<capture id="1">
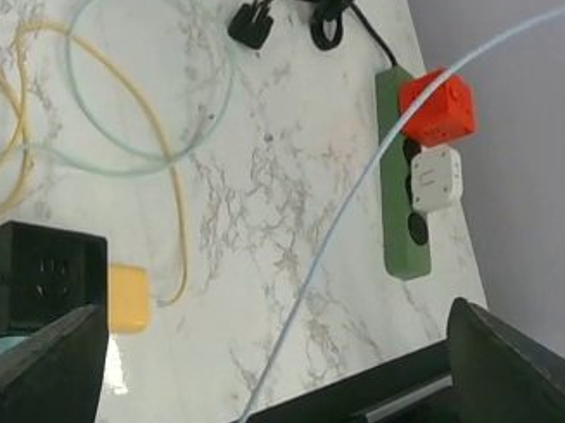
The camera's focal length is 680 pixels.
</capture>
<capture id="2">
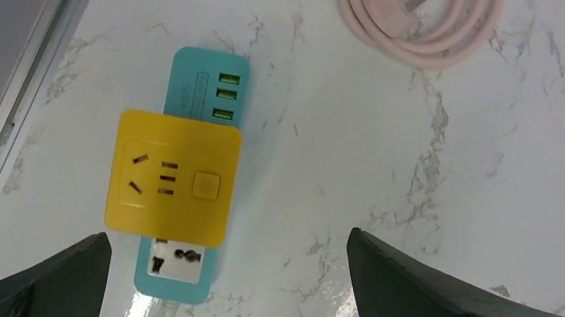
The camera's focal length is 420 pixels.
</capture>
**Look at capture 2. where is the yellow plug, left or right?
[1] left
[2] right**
[1] left

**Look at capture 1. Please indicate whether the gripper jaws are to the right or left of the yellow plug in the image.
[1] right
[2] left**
[1] right

